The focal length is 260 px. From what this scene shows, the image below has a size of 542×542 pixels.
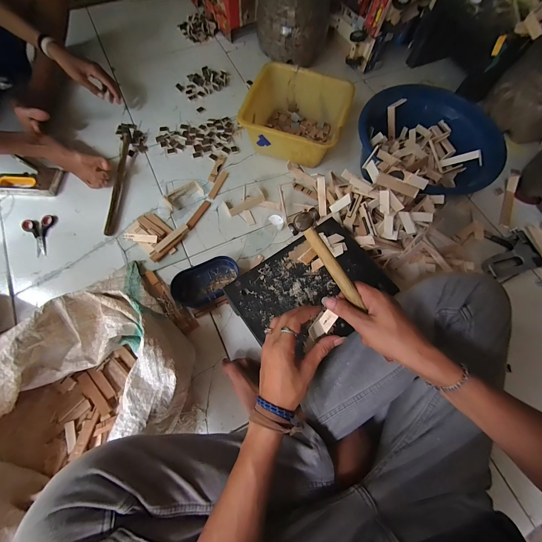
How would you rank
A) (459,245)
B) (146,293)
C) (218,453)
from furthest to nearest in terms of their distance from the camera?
(459,245)
(146,293)
(218,453)

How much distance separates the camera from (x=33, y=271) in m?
0.61

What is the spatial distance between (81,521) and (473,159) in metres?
0.97

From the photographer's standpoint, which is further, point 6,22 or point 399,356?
point 6,22

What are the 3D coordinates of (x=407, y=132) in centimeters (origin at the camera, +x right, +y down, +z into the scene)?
(37.9, -38.6, 71.7)

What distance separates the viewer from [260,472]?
0.964 feet

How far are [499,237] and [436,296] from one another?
0.44 metres

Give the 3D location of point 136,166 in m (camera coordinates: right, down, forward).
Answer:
(-0.384, -0.298, 0.734)

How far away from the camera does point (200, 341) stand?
578mm

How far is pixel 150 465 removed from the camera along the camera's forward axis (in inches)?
11.84

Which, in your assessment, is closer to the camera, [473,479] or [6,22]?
[473,479]

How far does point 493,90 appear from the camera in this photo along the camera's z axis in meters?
0.77

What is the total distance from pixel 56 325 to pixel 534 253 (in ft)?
3.50

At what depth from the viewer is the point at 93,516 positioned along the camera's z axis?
25.2 centimetres

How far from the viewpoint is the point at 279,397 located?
12.86 inches

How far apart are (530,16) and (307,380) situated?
3.346ft

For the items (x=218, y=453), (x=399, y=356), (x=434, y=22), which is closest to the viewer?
(x=399, y=356)

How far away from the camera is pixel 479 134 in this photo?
0.65 metres

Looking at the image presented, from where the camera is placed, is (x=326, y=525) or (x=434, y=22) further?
(x=434, y=22)

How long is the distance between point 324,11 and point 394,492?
3.788ft

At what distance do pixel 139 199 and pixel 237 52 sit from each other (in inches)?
26.18

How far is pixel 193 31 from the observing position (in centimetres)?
90.2

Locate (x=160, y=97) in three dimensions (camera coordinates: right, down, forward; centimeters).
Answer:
(-35.6, -55.7, 82.8)
